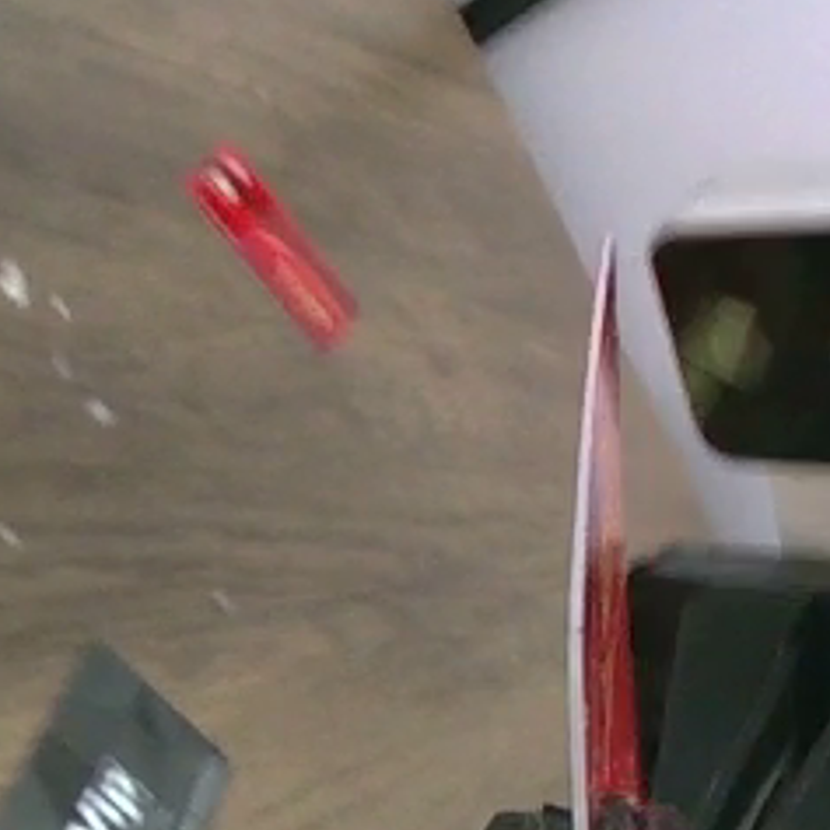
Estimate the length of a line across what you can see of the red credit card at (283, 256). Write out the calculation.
Physical size ≈ 8.7 cm
Edge pixels: (204, 161), (345, 330)
Size in pixels = √((345 − 204)² + (330 − 161)²) = 220 px
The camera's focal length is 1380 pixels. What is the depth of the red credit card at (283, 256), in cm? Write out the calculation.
Distance from the camera = focal length × physical size / size in pixels = 1380 × 8.7 / 220 = 54.6 cm
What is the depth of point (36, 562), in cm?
35.4
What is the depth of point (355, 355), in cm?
55.7
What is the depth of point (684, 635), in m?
0.200
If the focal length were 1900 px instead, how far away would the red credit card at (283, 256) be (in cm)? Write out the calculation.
Distance from the camera = focal length × physical size / size in pixels = 1900 × 8.7 / 220 = 75.1 cm
